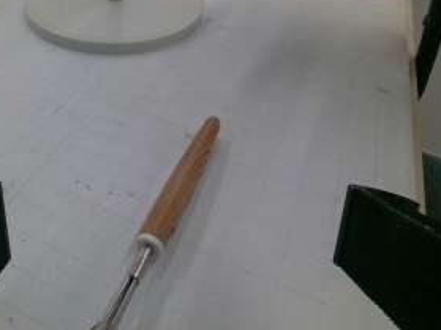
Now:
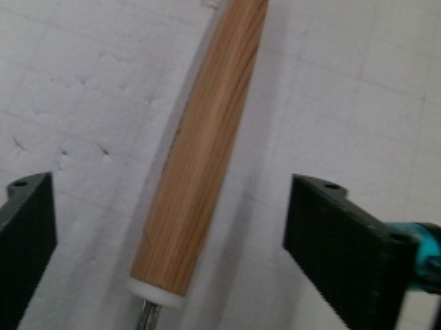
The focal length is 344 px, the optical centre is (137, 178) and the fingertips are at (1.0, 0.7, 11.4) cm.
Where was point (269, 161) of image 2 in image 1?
[216, 207]
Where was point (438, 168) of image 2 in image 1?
[308, 218]
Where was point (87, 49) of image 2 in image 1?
[127, 151]
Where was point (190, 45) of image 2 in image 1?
[179, 153]
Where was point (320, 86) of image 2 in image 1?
[245, 176]
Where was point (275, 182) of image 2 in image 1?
[219, 216]
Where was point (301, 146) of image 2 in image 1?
[234, 202]
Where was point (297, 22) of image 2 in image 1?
[235, 148]
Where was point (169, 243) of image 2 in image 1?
[158, 216]
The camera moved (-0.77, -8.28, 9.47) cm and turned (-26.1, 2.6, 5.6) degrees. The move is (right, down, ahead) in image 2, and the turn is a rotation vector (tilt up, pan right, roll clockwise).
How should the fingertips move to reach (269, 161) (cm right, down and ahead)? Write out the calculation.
In image 1: (216, 207)
Lens distortion: small
Without the rotation = (216, 207) rotated by (26.1, -2.6, -5.6) degrees = (199, 37)
Disparity in y = 37 − 161 = -124 px
Pixels from centre = 37 − 178 = -141 px
Depth = (focal length × move down − pixels from centre × move ahead) ÷ disparity = (344 × (-8.28) − (-141) × 9.47) ÷ (-124) = (-2848.32 − (-1335.27)) ÷ (-124) = -1513.05 ÷ (-124) = 12.2 cm
Right of the camera = (x − centre x) × depth ÷ focal length = (269 − 137) × 12.2 ÷ 344 = 4.7 cm
Down from the camera = (y − centre y) × depth ÷ focal length = (161 − 178) × 12.2 ÷ 344 = -0.6 cm
Offset = (right, down, depth) − fingertips = (4.7, -0.6, 12.2) − (1.0, 0.7, 11.4) = (3.7, -1.3, 0.8) cm
Between the fingers? maybe
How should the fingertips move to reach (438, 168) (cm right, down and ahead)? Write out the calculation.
In image 1: (308, 218)
Lens distortion: small
Without the rotation = (308, 218) rotated by (26.1, -2.6, -5.6) degrees = (294, 40)
Disparity in x = 294 − 438 = -144 px
Pixels from centre = 294 − 137 = 157 px
Depth = (focal length × move right − pixels from centre × move ahead) ÷ disparity = (344 × (-0.77) − 157 × 9.47) ÷ (-144) = (-264.88 − 1486.79) ÷ (-144) = -1751.67 ÷ (-144) = 12.2 cm
Right of the camera = (x − centre x) × depth ÷ focal length = (438 − 137) × 12.2 ÷ 344 = 10.7 cm
Down from the camera = (y − centre y) × depth ÷ focal length = (168 − 178) × 12.2 ÷ 344 = -0.4 cm
Offset = (right, down, depth) − fingertips = (10.7, -0.4, 12.2) − (1.0, 0.7, 11.4) = (9.7, -1.1, 0.8) cm
Between the fingers? no
